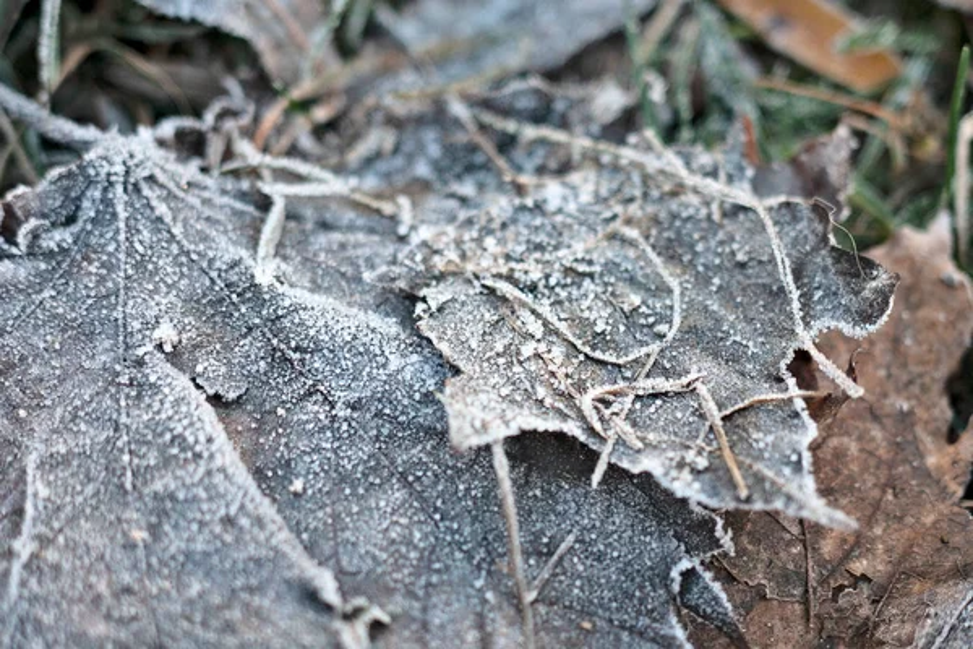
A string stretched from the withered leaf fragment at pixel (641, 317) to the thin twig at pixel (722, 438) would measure 0.028 m.
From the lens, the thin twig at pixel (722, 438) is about 0.195 m away.
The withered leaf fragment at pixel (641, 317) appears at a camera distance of 0.214 m.
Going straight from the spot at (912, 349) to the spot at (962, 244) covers 0.033 m.
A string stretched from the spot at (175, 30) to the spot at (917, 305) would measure 0.160 m.
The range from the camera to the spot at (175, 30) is 0.269 m.
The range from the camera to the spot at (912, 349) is 0.235 m.
